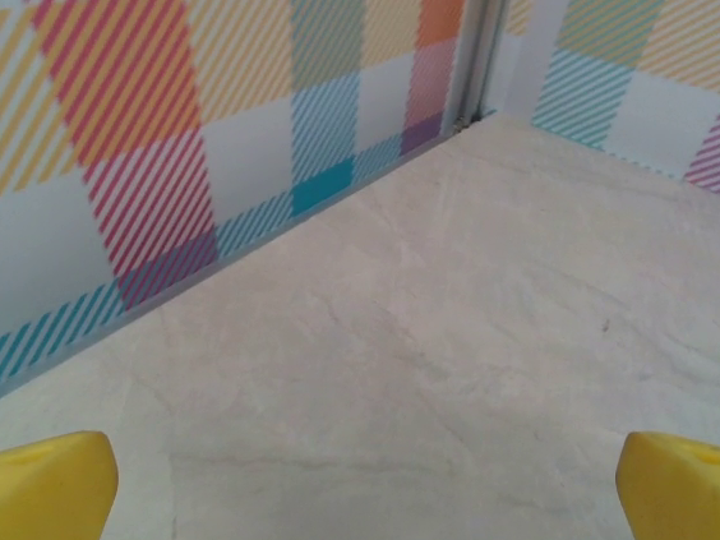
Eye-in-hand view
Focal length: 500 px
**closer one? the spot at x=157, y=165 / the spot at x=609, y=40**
the spot at x=157, y=165

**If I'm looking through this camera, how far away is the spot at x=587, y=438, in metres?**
about 0.265 metres

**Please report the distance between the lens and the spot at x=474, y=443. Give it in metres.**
about 0.259 metres

